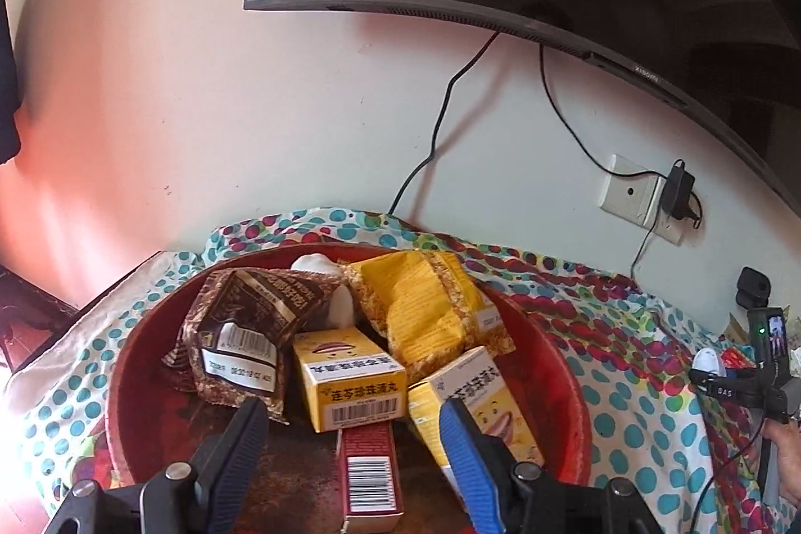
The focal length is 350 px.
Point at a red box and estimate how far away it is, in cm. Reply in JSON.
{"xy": [365, 450], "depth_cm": 17.4}
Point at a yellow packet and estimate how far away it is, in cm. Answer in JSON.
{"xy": [419, 298], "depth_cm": 23.9}
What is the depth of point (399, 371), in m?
0.181
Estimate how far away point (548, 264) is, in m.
0.456
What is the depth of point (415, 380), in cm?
20.9
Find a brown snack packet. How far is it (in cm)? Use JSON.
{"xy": [240, 323], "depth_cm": 19.8}
